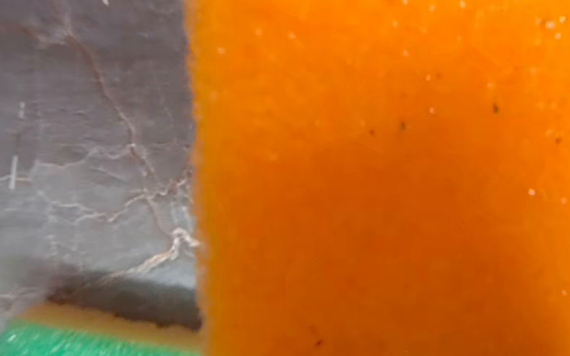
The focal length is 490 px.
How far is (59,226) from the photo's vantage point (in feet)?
0.593

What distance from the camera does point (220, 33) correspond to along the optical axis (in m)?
0.068

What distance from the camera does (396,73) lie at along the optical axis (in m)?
0.063

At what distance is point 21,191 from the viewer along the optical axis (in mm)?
181

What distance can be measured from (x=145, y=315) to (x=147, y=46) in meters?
0.080

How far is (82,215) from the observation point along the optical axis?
179mm

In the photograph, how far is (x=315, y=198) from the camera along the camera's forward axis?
68mm

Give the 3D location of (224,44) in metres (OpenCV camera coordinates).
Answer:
(-0.007, -0.016, 0.068)

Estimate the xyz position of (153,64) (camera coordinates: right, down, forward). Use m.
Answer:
(-0.037, -0.033, 0.168)

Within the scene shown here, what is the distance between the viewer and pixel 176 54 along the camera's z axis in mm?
166

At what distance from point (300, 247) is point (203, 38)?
0.094 ft

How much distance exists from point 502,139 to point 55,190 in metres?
0.151

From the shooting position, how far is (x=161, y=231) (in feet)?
0.574

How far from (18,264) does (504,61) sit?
0.553 ft

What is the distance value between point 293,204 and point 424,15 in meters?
0.029

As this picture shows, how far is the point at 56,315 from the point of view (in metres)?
0.175

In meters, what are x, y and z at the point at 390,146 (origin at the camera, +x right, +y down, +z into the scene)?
(0.014, -0.004, 0.065)
